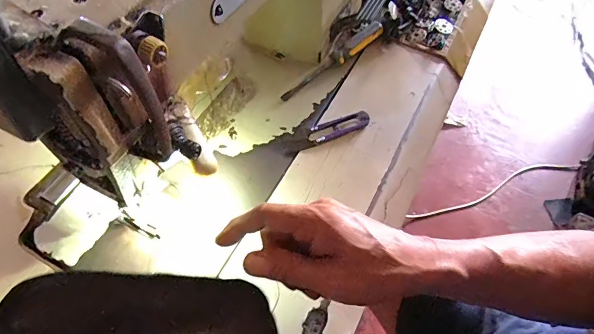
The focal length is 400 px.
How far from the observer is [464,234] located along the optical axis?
1.238 metres

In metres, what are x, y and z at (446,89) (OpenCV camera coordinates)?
(0.190, -0.099, 0.502)

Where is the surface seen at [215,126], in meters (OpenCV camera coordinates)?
(-0.091, -0.046, 0.450)

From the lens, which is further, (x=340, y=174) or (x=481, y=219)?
(x=481, y=219)

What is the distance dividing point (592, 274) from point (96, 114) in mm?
365

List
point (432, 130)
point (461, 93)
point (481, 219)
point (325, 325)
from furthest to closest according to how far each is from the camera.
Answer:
1. point (461, 93)
2. point (481, 219)
3. point (432, 130)
4. point (325, 325)

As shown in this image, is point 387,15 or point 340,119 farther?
point 387,15

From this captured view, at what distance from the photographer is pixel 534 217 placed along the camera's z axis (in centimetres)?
129.2

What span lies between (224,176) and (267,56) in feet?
0.595

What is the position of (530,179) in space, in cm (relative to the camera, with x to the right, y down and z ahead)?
(77.7, 4.2, 132.3)

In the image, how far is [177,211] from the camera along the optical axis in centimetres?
39.1

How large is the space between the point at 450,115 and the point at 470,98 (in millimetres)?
139

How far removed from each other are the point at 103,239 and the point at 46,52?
0.735 feet

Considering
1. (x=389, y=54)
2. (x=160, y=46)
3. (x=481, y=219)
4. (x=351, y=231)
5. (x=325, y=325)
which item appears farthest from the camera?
(x=481, y=219)

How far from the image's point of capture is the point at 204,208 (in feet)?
1.291

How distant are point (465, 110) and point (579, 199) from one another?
0.467m

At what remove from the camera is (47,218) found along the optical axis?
385 mm

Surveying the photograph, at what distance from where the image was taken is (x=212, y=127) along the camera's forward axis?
0.448m

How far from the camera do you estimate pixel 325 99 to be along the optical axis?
1.547 feet

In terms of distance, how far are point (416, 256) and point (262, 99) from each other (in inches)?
10.84

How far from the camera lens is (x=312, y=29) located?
0.469 m

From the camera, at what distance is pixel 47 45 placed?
0.195 meters

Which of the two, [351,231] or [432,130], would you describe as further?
[432,130]
